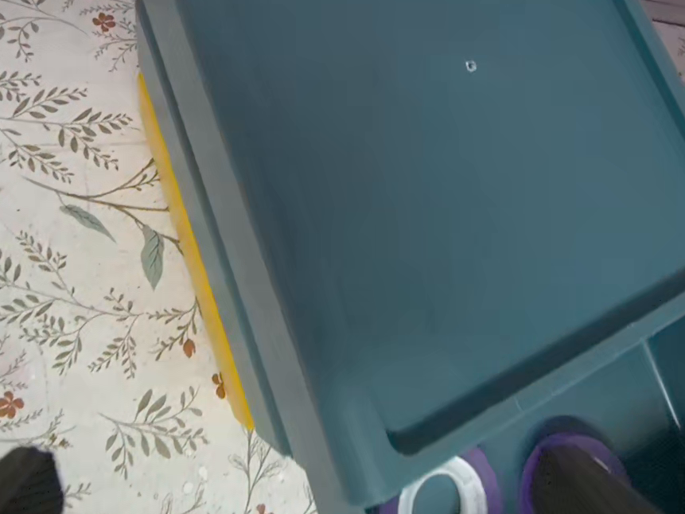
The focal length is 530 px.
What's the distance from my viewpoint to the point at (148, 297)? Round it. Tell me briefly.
From the lens, the point at (148, 297) is about 0.35m away.
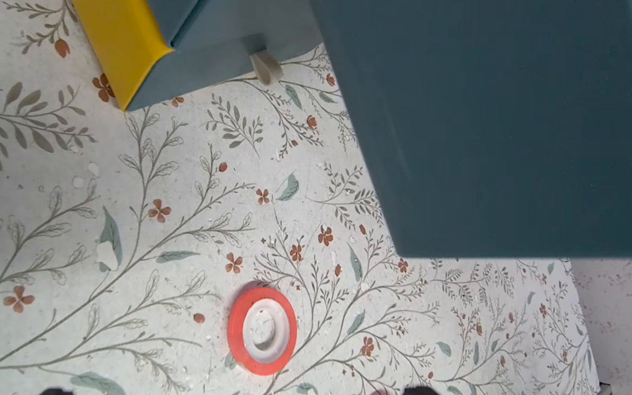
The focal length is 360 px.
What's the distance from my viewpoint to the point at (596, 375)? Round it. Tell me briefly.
From the lens, the point at (596, 375) is about 0.67m away.
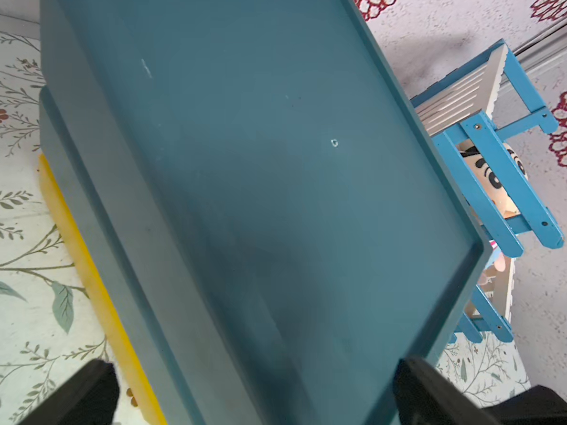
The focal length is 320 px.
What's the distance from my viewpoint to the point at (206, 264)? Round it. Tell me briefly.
From the lens, the point at (206, 264) is about 0.10m away.
